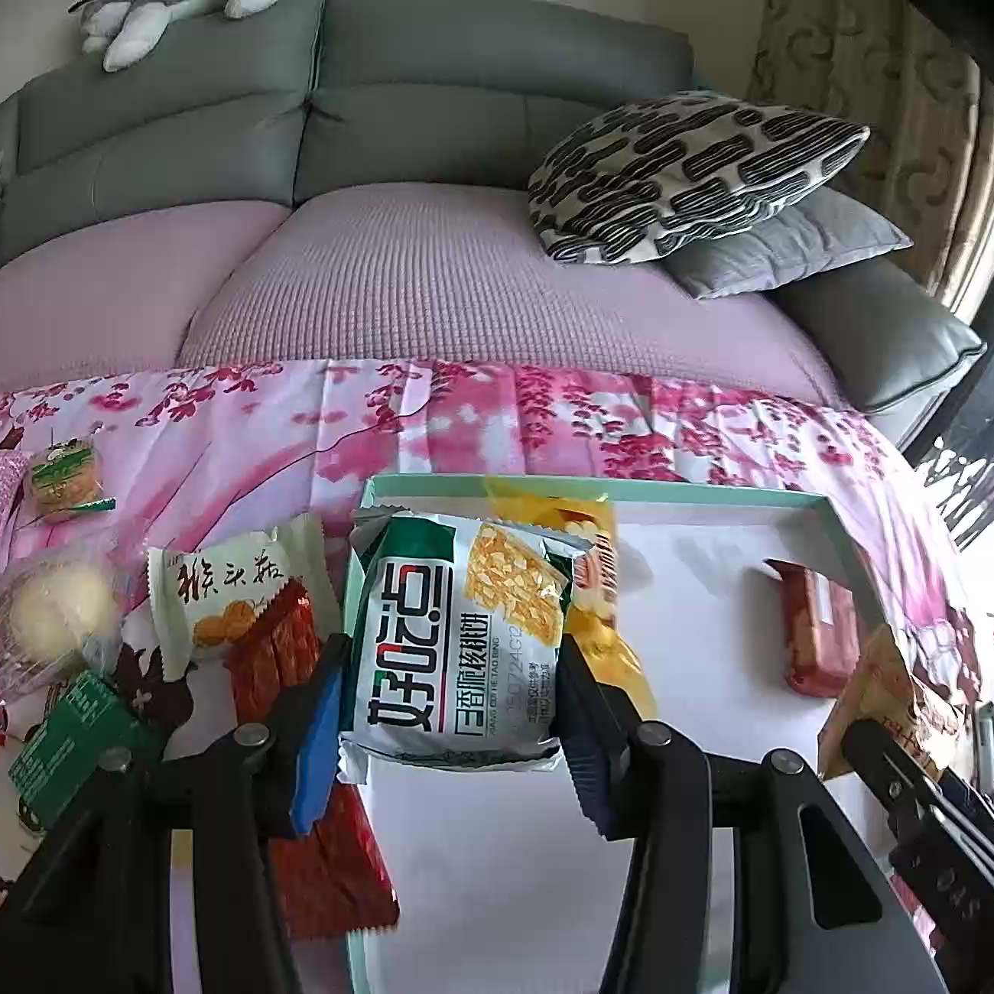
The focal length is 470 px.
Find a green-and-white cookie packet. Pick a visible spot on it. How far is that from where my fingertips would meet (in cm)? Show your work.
Where the fingertips would meet: pixel (445, 648), depth ≈ 13.1 cm
Green-and-white cookie packet: pixel (461, 651), depth ≈ 10.1 cm
Forward = object depth − fingertip depth = 10.1 − 13.1 = -3.0 cm
Right of the fingertips ≈ 0.3 cm
Down from the fingertips ≈ -0.7 cm
Straight-line distance = √(forward² + right² + down²) = √((-3.0)² + 0.3² + (-0.7)²) = 3.1 cm
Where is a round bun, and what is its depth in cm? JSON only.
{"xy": [56, 612], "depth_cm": 14.4}
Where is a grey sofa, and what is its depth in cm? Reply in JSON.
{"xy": [373, 153], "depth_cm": 61.3}
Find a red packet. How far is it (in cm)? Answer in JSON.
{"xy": [332, 872], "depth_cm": 10.4}
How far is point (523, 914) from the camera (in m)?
0.127
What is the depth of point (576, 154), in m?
0.422
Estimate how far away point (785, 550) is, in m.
0.238
